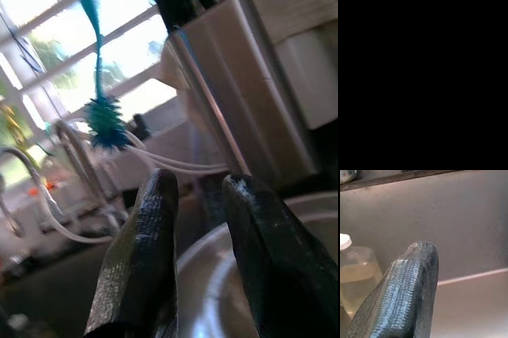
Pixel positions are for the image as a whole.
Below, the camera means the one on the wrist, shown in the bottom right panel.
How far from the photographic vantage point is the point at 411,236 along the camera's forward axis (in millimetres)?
468

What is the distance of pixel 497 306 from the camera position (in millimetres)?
462

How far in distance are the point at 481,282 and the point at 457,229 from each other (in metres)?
0.122

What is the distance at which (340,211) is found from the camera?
0.436 meters

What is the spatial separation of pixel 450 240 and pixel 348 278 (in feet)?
0.590

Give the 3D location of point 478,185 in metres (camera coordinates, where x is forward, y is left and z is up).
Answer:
(0.422, -0.090, 0.112)

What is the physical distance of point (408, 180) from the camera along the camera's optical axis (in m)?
0.413

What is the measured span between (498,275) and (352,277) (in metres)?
0.270

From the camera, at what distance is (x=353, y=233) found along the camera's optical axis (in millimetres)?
456

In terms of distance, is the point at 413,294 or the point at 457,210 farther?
the point at 457,210

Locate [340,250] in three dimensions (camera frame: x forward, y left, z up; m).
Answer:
(0.428, 0.126, 0.006)

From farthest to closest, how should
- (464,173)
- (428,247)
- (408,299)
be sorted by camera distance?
(464,173), (428,247), (408,299)

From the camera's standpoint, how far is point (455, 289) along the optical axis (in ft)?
1.683

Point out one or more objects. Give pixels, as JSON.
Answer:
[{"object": "clear bottle", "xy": [349, 275]}]

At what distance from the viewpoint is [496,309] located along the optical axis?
457mm

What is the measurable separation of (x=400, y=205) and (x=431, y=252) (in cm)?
35.7

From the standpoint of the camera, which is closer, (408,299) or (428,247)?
(408,299)

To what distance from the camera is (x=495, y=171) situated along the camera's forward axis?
0.409m
